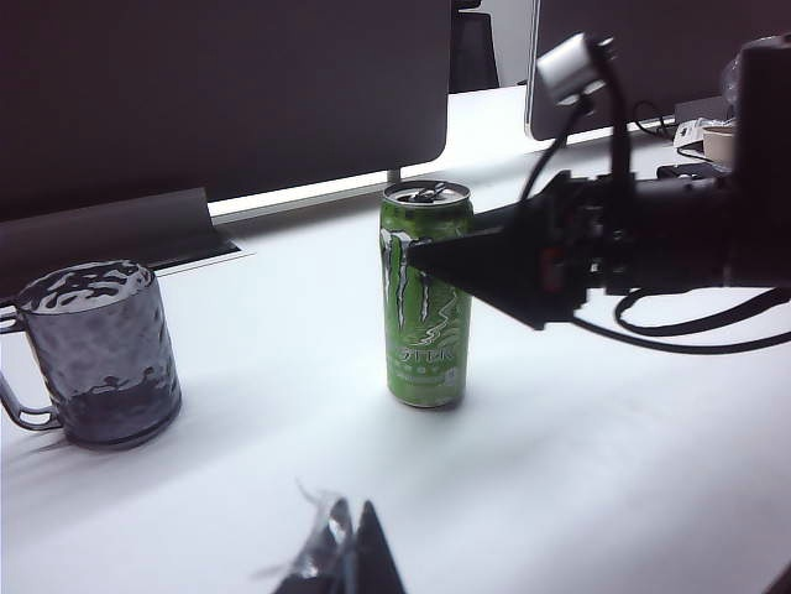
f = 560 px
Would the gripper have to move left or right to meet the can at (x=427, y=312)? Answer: right
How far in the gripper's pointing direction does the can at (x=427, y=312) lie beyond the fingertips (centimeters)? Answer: 23.7cm
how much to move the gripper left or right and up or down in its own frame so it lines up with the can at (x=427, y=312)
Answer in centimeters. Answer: 2.0cm right, 9.8cm down
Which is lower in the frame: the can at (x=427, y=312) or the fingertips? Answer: the fingertips
